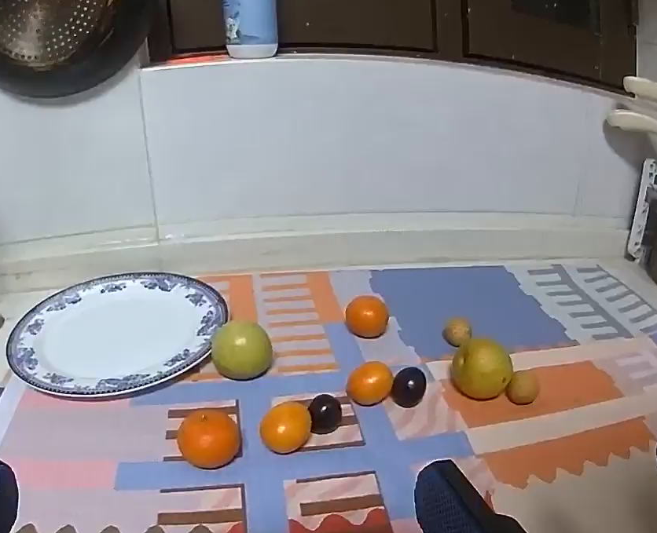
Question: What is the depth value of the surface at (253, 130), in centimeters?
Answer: 52.1

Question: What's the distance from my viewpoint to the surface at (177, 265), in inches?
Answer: 21.7

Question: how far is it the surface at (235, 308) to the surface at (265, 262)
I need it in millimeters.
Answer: 100

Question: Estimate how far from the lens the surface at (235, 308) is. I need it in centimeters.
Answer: 48.6

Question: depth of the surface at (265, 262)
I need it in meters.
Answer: 0.572

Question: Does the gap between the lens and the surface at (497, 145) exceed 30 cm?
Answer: Yep

